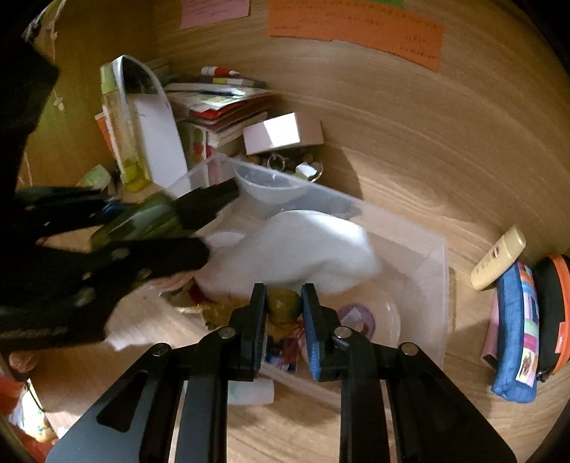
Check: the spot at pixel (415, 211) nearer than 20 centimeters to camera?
No.
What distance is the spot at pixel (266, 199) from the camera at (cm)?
Approx. 24.0 centimeters.
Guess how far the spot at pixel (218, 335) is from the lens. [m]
Approx. 0.074 meters.
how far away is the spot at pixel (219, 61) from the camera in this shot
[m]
Approx. 0.243 meters.
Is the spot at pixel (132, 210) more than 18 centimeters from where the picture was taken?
No.
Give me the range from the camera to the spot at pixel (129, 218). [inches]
Approx. 3.6 inches.
